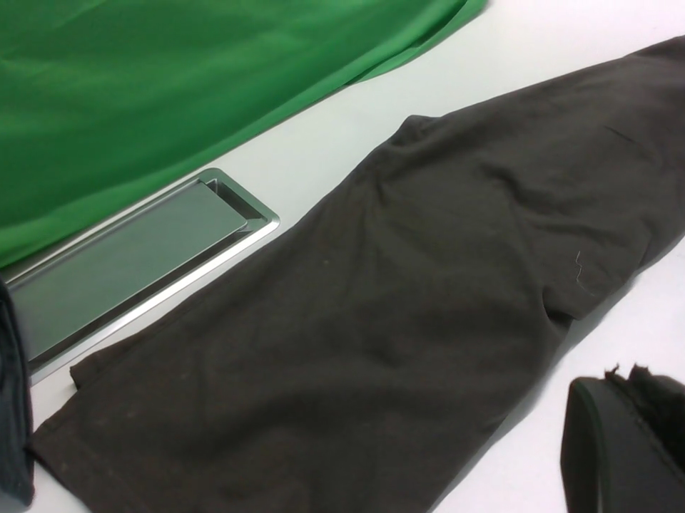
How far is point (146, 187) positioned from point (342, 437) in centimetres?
31.6

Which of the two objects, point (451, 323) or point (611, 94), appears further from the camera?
point (611, 94)

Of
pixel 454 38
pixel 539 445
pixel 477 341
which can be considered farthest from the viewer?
pixel 454 38

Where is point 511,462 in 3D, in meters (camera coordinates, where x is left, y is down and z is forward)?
(-0.098, 0.120, 0.369)

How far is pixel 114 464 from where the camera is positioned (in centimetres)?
41.2

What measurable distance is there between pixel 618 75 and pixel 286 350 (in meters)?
0.41

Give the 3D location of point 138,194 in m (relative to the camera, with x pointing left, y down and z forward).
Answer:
(0.182, -0.055, 0.592)

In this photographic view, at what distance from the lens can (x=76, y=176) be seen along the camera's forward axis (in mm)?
555

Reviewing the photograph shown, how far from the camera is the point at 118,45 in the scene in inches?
20.83

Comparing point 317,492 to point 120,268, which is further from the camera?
point 120,268

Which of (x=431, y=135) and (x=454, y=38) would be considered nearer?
(x=431, y=135)

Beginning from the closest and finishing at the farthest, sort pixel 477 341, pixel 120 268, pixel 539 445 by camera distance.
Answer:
pixel 539 445
pixel 477 341
pixel 120 268

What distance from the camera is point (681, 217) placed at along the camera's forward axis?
0.47 meters

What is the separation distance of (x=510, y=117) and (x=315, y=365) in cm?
28.5

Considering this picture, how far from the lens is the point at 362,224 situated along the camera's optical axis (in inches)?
20.19

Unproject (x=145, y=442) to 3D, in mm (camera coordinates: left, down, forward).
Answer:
(125, 119, 419)

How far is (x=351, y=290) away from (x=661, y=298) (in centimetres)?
21.4

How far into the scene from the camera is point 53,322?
507 mm

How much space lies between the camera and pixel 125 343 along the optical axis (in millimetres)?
475

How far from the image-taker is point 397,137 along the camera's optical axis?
0.58m

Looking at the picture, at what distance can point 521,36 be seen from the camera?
693 millimetres

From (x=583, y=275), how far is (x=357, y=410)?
7.38 inches

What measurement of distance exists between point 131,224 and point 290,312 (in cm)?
19.4
